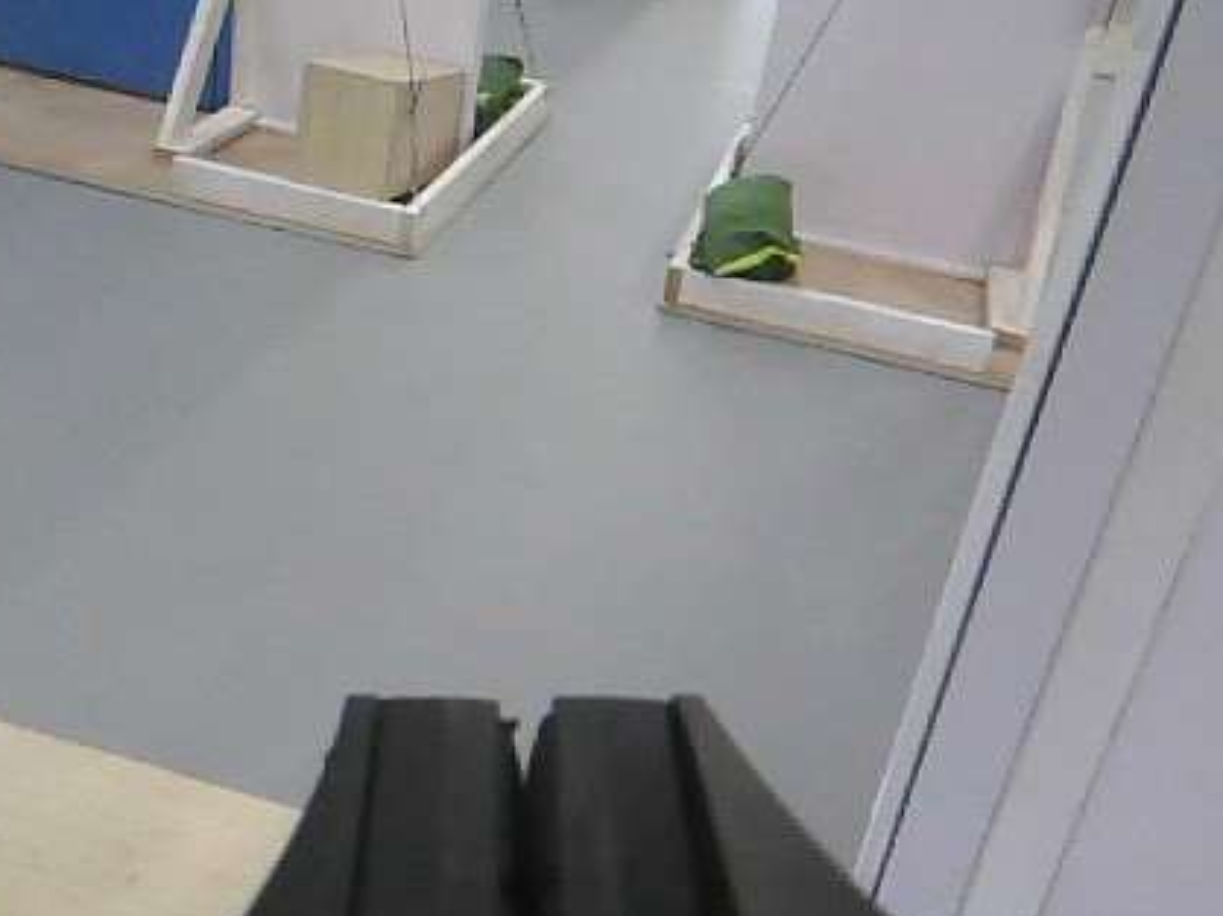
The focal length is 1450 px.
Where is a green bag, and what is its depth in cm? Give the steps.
Location: (747, 244)
Edge pixels: (703, 228), (791, 228)
Span in pixels = 791 − 703 = 88 px
Real span ≈ 17.3 cm
Depth = focal length × real span / span in pixels = 1450 × 17.3 / 88 = 285.1 cm
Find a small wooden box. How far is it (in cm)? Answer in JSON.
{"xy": [370, 136], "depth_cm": 297.1}
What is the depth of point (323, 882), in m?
0.10
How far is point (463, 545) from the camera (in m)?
2.02
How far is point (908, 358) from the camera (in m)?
2.81
